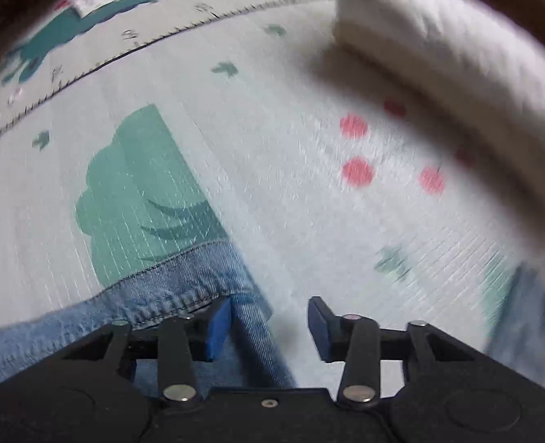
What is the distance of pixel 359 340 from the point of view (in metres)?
0.09

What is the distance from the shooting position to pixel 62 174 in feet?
0.71

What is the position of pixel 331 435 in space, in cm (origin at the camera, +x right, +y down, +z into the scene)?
(1.1, 4.0, 4.6)

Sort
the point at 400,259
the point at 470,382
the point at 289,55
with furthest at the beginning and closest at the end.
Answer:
the point at 289,55 → the point at 400,259 → the point at 470,382

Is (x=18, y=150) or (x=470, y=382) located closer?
(x=470, y=382)

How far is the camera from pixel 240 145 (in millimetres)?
225

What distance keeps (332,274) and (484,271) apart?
0.12 m

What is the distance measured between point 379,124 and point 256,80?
0.12m

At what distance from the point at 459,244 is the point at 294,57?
0.753 ft

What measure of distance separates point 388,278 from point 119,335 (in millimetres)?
159

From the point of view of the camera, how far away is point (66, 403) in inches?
1.73

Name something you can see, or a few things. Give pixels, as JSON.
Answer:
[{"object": "folded white blanket", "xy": [451, 61]}, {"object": "jacket", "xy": [171, 297]}]

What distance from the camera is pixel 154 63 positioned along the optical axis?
274 millimetres

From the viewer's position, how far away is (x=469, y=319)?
17.3cm

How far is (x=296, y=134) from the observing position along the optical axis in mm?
229

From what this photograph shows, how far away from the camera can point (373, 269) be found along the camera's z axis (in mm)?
186

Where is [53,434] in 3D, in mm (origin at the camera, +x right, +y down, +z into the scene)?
(-41, 39, 35)
